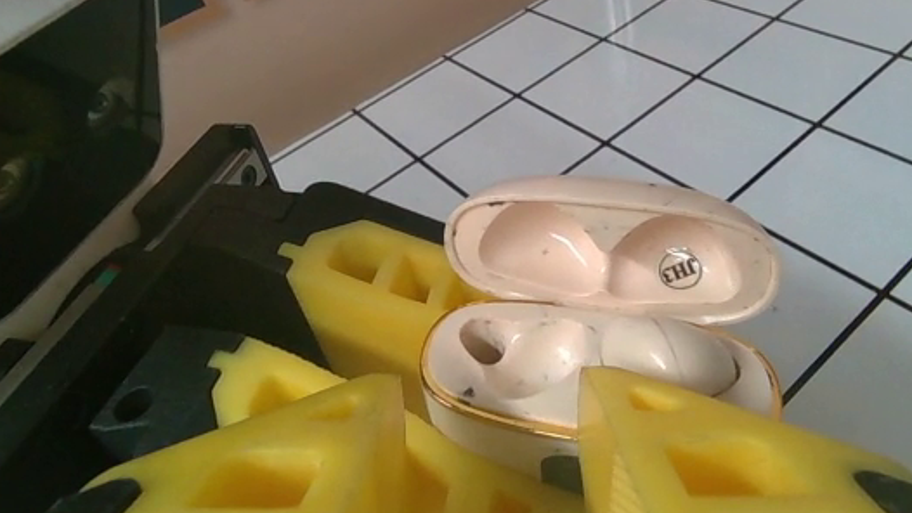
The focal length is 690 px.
**Suppose a haze effect is added that grows stronger toward the bottom of the picture; which of the case lid at pixel column 571, row 241 or the tiny cream earbud at pixel column 671, row 350 looks hazier?**
The tiny cream earbud

**Suppose the gripper picks items starting from the bottom of the frame and working up. Which of the case lid at pixel column 571, row 241 or the tiny cream earbud at pixel column 671, row 350 does it pick second?**
The case lid

**If this photo were flipped top-to-bottom, on which side of centre would the tiny cream earbud at pixel column 671, row 350 be: right or left?**
Right

